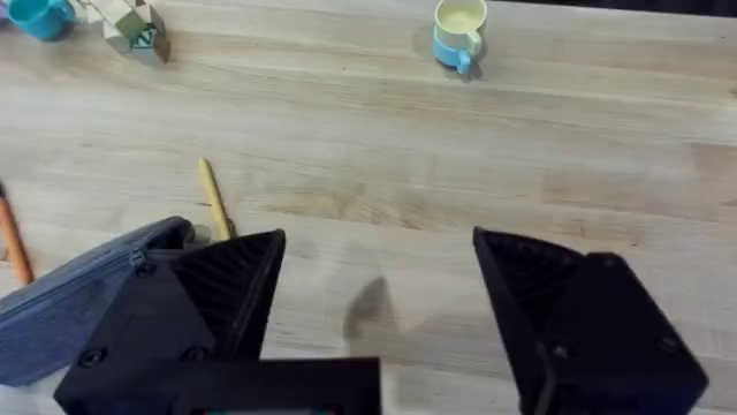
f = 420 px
How much farther away does the surface at x=574, y=130 sit than the surface at x=357, y=348? Use a full sentence. The additional distance from the camera to the surface at x=574, y=130, beyond the surface at x=357, y=348, is 65 millimetres.
Would the surface at x=463, y=47 be more than 200 millimetres from the camera in this shot? yep
Camera-to-surface at x=411, y=158 range? Use a full sentence. In camera coordinates, the surface at x=411, y=158 has a depth of 478 millimetres.
What's the distance from my viewpoint to the surface at x=84, y=234? Use a full sentence. From where the picture was taken, the surface at x=84, y=234 is about 466 millimetres away.
Say the depth of the surface at x=214, y=81. Use a full sentence. From the lens, the surface at x=214, y=81 is about 523 millimetres away.
Range to the surface at x=27, y=80? Use a full sentence. The surface at x=27, y=80 appears at a camera distance of 536 millimetres.
What's the 3D distance the surface at x=574, y=130 to the surface at x=411, y=158? Use a full sentence. A string stretched from the surface at x=574, y=130 to the surface at x=411, y=158 would measure 188 millimetres.
